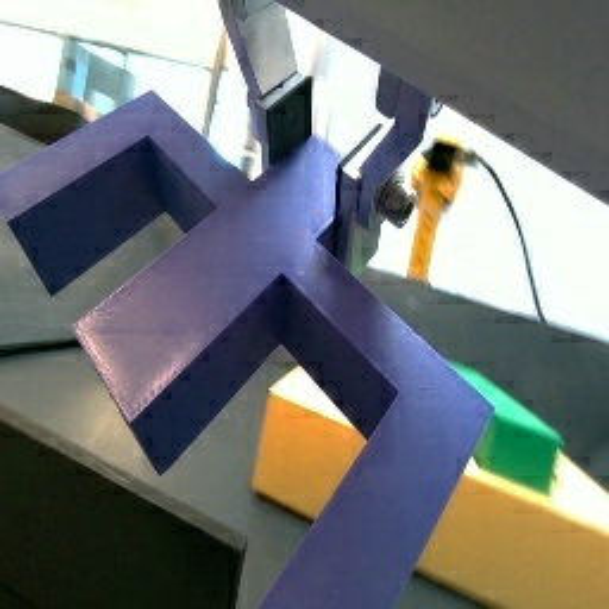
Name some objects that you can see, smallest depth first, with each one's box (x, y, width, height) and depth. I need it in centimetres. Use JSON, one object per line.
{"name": "yellow block", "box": [252, 369, 357, 240], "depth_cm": 20.9}
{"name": "green block", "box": [452, 362, 112, 130], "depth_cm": 21.9}

